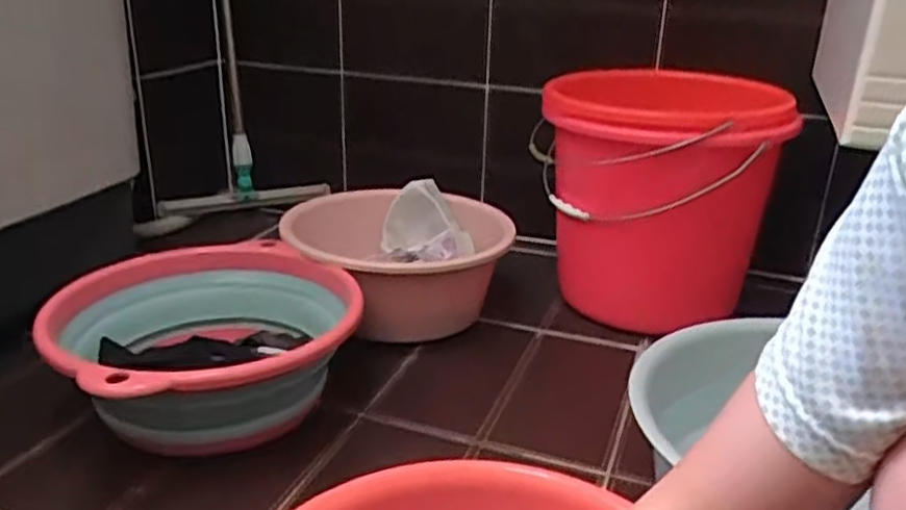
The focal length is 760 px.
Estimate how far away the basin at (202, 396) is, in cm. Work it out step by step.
Edges: (33, 342), (365, 305)
True size ≈ 39.6 cm
Apparent size = sqrt((365 - 33)^2 + (342 - 305)^2) = 334 px
Depth = focal length * true size / apparent size = 760 * 39.6 / 334 = 90.1 cm
